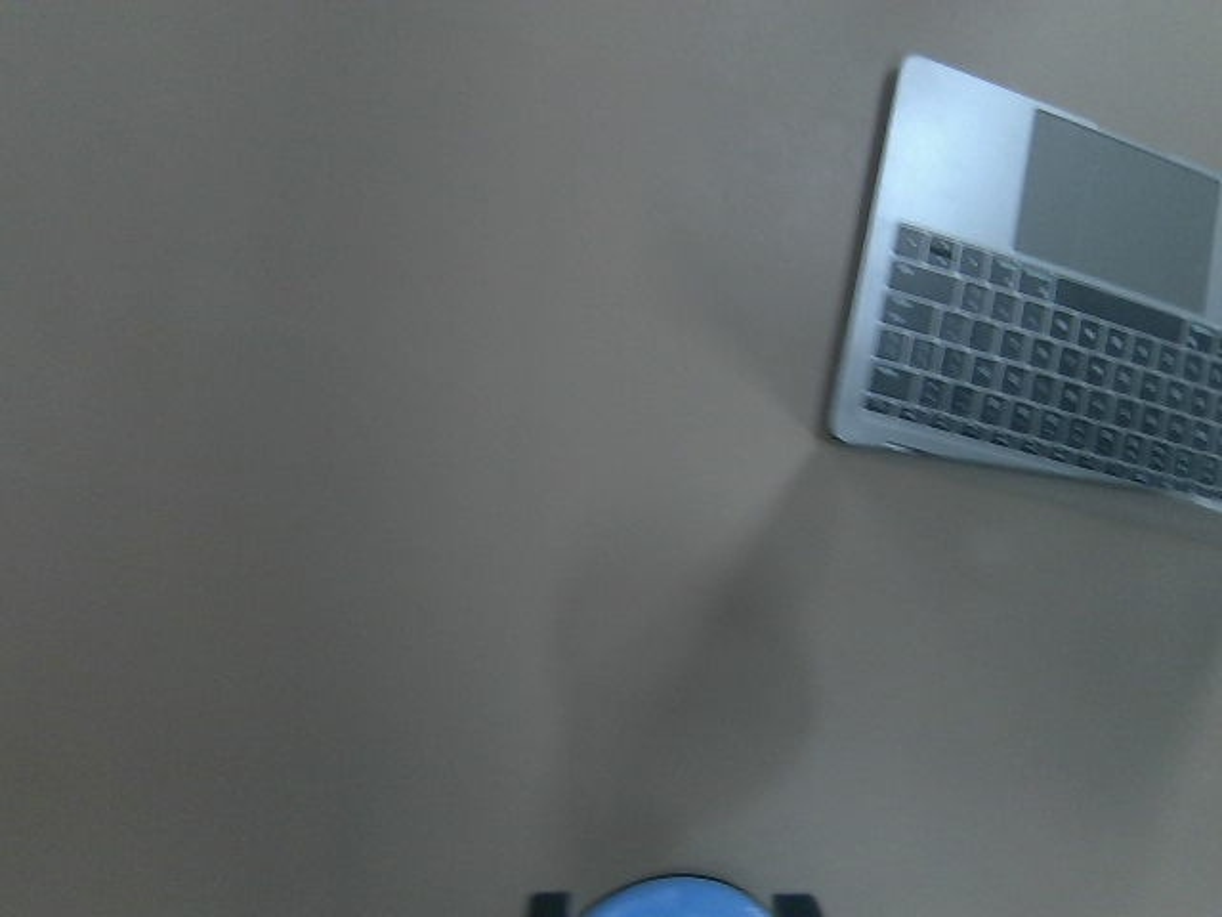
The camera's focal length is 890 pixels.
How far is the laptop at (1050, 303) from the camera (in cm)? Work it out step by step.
Actual size ≈ 20.1 cm
Edge pixels: (1023, 468), (1082, 119)
Size in the image = √((1082 − 1023)² + (468 − 119)²) = 354 px
Distance = focal length × actual size ÷ size in the image = 890 × 20.1 ÷ 354 = 50.5 cm
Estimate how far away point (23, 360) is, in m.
0.356
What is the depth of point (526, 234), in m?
0.415
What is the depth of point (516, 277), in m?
0.413
